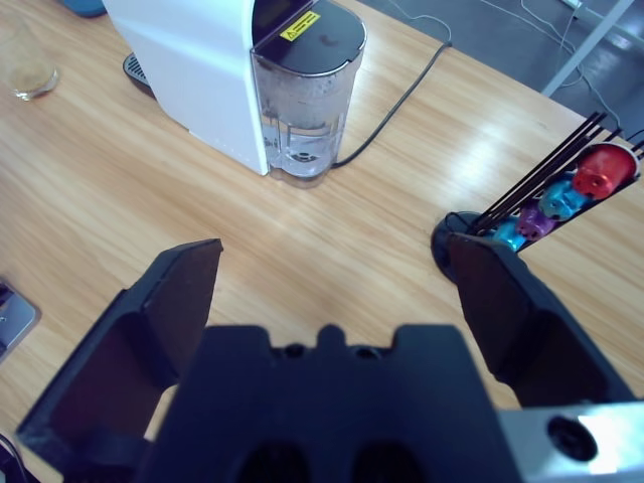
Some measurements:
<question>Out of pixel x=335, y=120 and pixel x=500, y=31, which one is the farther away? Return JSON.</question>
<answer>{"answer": "pixel x=500, y=31"}</answer>
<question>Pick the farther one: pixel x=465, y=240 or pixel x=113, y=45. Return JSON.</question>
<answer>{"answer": "pixel x=113, y=45"}</answer>
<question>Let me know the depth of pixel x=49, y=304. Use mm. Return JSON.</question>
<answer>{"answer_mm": 309}</answer>
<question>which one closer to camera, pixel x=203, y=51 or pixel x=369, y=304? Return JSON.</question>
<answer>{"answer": "pixel x=203, y=51"}</answer>
